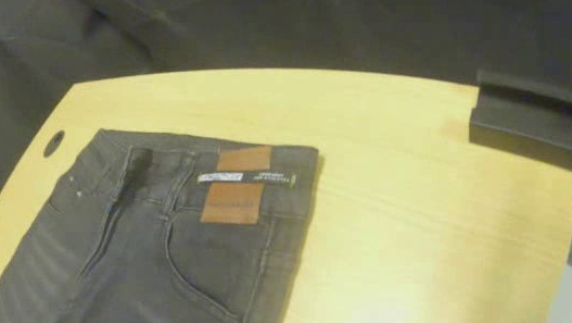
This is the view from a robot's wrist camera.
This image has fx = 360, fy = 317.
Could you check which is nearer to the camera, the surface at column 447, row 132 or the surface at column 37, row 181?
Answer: Comparing the surface at column 447, row 132 and the surface at column 37, row 181, the smaller distance from the camera belongs to the surface at column 447, row 132.
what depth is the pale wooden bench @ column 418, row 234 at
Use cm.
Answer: Seen from the camera, the pale wooden bench @ column 418, row 234 lies at a depth of 17.5 centimetres.
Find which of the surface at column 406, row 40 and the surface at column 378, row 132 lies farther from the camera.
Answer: Of the surface at column 406, row 40 and the surface at column 378, row 132, the more distant from the viewpoint is the surface at column 406, row 40.
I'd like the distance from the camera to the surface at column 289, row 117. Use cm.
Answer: Looking through the camera, the surface at column 289, row 117 is about 27.6 centimetres away.
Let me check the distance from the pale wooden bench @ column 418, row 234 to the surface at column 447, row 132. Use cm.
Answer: Measured point to point, the pale wooden bench @ column 418, row 234 and the surface at column 447, row 132 are 8.1 centimetres apart.
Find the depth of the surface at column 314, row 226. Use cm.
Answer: The z-distance from the camera to the surface at column 314, row 226 is 20.4 centimetres.
